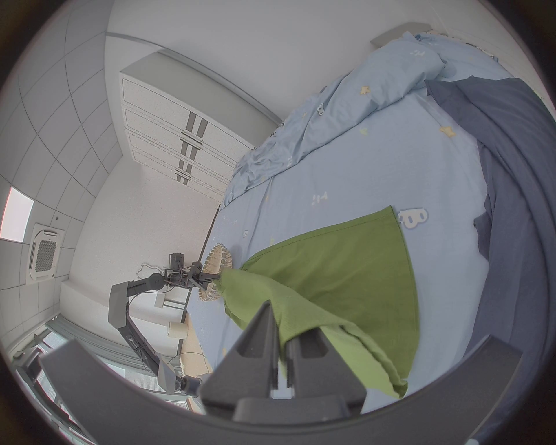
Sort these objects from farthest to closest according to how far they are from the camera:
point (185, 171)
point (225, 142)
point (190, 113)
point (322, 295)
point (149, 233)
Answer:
1. point (149, 233)
2. point (185, 171)
3. point (225, 142)
4. point (190, 113)
5. point (322, 295)

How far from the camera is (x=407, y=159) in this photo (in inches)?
8.63

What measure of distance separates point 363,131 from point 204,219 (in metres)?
3.68

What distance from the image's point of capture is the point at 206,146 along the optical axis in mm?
1338

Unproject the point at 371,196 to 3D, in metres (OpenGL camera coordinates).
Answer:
(0.187, 0.052, -0.266)

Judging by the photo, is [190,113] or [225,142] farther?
[225,142]

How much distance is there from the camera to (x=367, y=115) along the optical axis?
1.119 ft

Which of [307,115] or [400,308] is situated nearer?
[400,308]

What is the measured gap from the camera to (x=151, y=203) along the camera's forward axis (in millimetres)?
2728

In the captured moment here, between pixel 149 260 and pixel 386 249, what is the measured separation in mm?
3902

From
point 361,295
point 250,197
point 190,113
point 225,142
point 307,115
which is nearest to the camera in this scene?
point 361,295

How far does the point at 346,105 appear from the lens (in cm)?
37.0

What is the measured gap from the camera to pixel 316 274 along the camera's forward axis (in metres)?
0.28

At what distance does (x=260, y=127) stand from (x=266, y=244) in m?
1.32

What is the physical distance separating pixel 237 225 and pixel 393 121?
2.597 feet

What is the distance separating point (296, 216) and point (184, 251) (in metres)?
3.47

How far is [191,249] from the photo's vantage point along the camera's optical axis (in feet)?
10.51

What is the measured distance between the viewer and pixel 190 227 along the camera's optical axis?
126.54 inches

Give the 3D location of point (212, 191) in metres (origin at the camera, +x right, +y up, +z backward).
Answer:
(-1.020, 0.498, -2.228)

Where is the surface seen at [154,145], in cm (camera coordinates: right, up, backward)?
(-150.0, 95.2, -138.5)

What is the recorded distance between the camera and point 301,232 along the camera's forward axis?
38.5 centimetres

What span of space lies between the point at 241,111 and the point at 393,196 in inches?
60.63

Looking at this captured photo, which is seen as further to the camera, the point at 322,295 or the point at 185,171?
the point at 185,171
